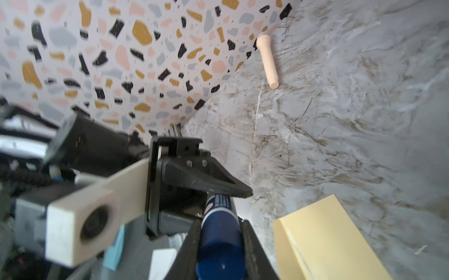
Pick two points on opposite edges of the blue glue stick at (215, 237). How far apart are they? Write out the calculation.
Physical span ≈ 2.1 cm
Edges: (200, 237), (241, 237)
Span in pixels = 241 - 200 = 41 px
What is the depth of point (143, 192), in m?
0.16
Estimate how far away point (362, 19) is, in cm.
40.1
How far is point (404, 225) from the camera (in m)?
0.23
